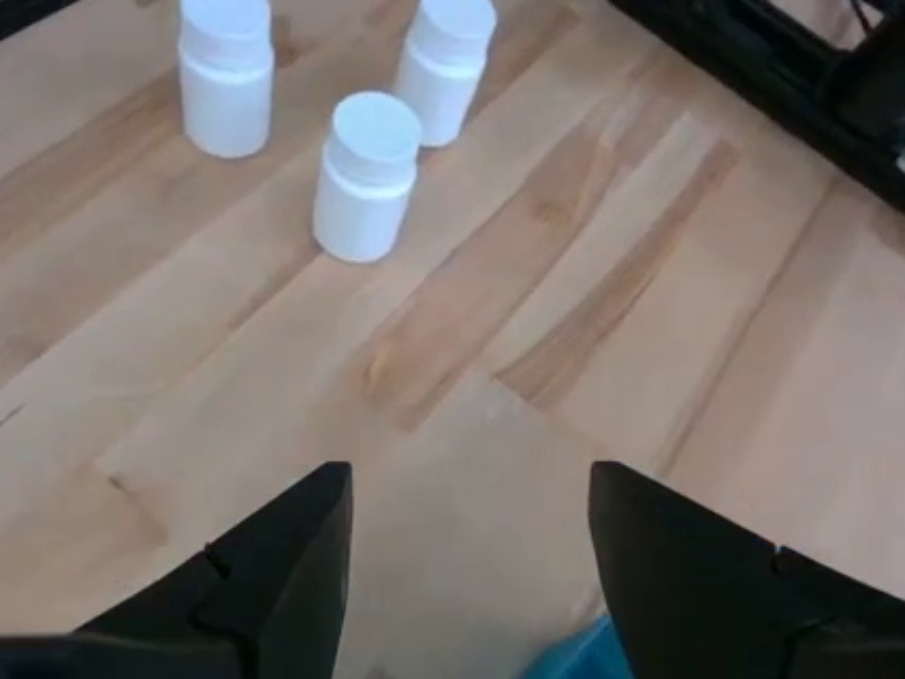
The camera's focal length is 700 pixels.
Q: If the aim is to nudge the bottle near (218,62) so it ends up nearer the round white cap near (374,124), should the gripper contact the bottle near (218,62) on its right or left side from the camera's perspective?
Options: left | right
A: left
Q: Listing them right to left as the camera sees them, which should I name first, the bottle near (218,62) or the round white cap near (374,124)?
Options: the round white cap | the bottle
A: the round white cap
